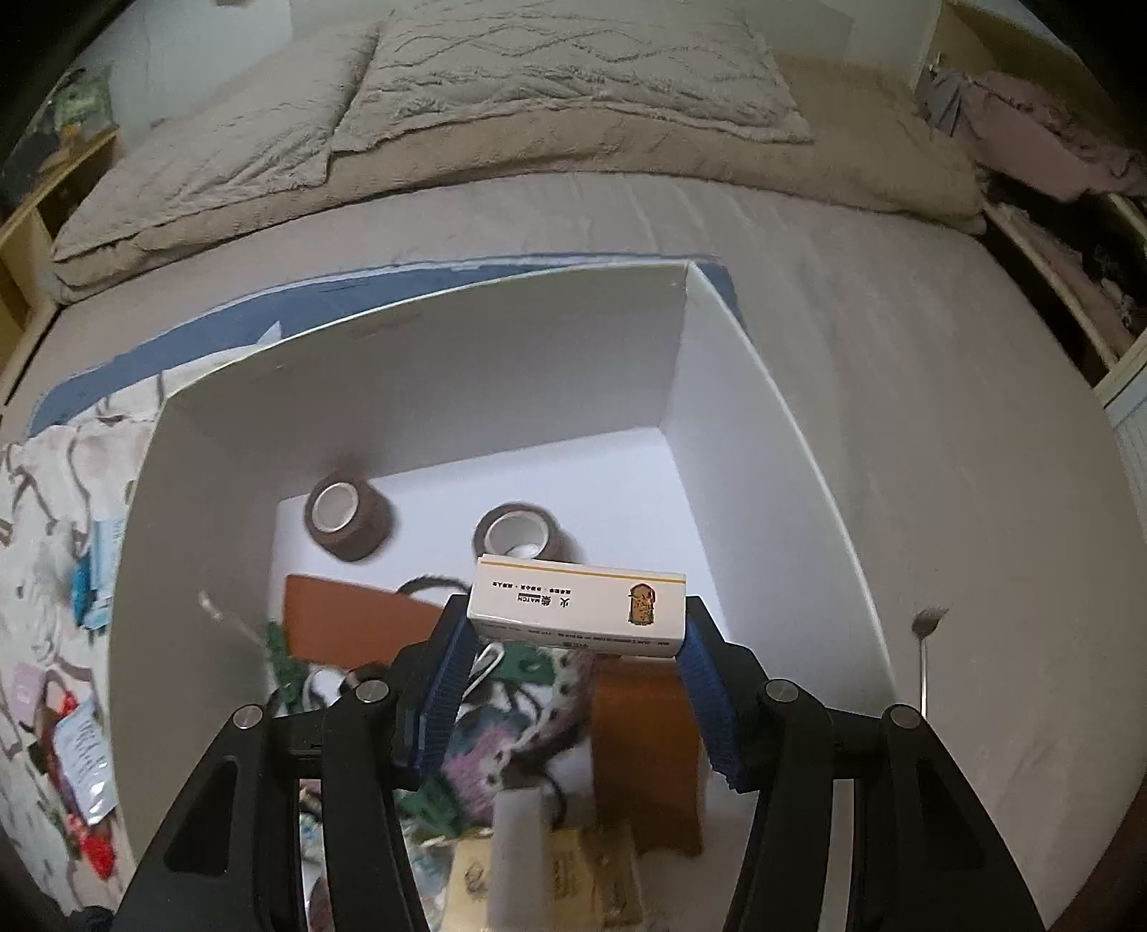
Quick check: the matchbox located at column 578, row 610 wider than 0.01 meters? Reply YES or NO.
YES
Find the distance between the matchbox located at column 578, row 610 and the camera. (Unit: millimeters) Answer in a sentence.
The estimated depth of the matchbox located at column 578, row 610 from the camera is 106 millimeters.
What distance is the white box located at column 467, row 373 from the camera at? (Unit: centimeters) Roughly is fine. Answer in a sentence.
The white box located at column 467, row 373 appears at a camera distance of 20 centimeters.
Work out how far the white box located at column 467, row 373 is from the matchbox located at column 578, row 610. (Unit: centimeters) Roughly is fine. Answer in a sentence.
The vector from the white box located at column 467, row 373 to the matchbox located at column 578, row 610 has a length of 13 centimeters.
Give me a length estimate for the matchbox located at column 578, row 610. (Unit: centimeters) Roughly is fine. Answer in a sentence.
The maximum extent of the matchbox located at column 578, row 610 is roughly 5 centimeters.
